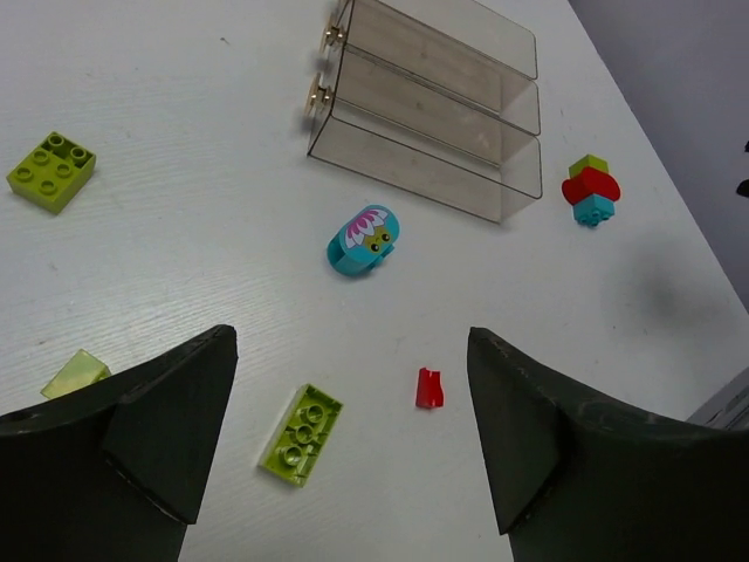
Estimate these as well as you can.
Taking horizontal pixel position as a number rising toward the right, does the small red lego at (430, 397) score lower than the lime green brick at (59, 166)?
No
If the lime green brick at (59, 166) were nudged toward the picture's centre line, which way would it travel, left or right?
Right
